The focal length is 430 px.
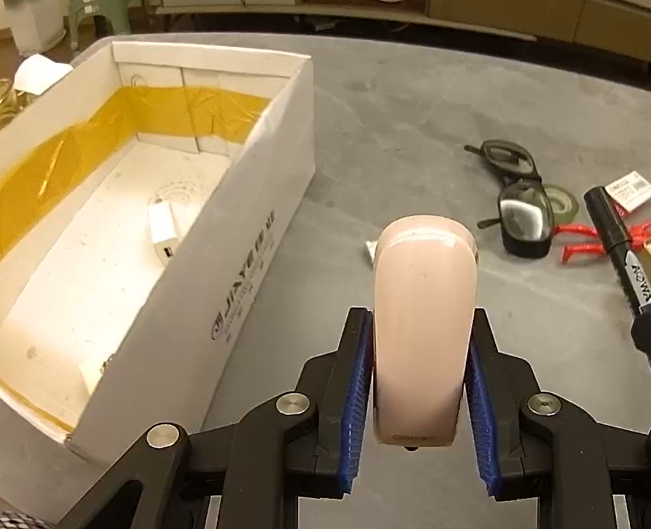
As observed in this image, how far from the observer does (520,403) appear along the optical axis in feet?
0.255

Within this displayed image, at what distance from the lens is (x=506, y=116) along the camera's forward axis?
1.530ft

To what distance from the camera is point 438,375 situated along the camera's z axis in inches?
3.83

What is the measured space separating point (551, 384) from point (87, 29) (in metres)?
2.386

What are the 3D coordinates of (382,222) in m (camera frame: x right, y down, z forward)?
(0.049, -0.036, 0.367)

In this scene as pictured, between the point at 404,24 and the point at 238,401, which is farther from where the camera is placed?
the point at 404,24

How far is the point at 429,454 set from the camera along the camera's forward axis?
0.247 m

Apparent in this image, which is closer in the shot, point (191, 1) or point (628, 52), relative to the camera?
point (628, 52)

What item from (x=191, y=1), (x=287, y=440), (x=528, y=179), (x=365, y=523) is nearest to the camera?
(x=287, y=440)

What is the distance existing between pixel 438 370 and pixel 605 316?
0.913 ft

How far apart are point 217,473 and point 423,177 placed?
36.7 centimetres

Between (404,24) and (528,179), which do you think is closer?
(528,179)

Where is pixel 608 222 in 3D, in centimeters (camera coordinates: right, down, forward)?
(13.6, -1.7, 17.7)

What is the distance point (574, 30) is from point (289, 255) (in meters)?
1.545

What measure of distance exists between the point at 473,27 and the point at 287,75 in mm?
1362

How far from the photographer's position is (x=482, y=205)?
37.6cm

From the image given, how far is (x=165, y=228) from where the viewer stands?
32.8 cm

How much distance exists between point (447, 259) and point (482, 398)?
0.103ft

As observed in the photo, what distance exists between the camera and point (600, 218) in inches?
7.12

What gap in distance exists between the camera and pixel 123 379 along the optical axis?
0.548ft

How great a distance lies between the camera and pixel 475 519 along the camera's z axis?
0.218m

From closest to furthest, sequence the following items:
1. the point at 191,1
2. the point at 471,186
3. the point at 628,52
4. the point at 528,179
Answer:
the point at 528,179, the point at 471,186, the point at 628,52, the point at 191,1

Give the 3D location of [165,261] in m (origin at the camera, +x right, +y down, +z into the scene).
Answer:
(-0.132, 0.000, 0.338)
